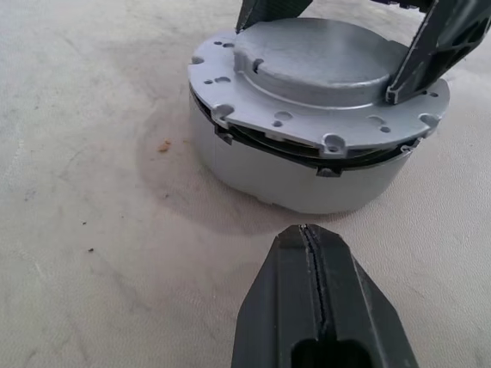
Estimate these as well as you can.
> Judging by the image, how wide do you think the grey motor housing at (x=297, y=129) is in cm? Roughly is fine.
9
